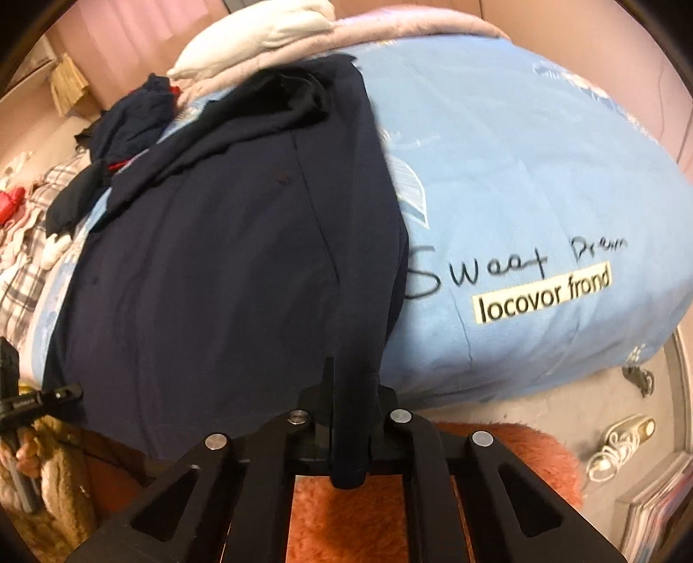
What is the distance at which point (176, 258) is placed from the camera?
0.601ft

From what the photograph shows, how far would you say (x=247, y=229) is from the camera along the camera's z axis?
17.2 centimetres

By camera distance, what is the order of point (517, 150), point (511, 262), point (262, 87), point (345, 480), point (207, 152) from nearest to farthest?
point (345, 480), point (511, 262), point (517, 150), point (262, 87), point (207, 152)

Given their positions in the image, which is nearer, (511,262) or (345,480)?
(345,480)

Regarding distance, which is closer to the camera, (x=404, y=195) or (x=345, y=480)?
(x=345, y=480)

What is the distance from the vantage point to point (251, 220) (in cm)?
17.6

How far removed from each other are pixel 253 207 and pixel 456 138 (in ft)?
0.545

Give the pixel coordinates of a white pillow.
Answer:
(259,39)

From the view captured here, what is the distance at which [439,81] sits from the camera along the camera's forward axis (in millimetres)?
237

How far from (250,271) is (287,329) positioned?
4.6cm

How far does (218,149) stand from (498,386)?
1.161 ft

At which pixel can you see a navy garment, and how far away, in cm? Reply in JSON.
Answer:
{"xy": [225, 269], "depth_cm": 16.1}

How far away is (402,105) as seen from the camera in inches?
8.58

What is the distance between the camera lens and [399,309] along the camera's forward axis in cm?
12.9

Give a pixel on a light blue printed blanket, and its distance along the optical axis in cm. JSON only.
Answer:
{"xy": [519, 208], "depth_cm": 13.0}

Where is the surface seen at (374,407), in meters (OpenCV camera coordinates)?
(0.009, 0.036, 0.082)

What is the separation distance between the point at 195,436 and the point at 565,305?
0.231 meters

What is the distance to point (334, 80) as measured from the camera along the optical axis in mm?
214

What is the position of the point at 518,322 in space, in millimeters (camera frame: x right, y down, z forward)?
(89, 12, 117)

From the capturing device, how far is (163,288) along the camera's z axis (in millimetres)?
172
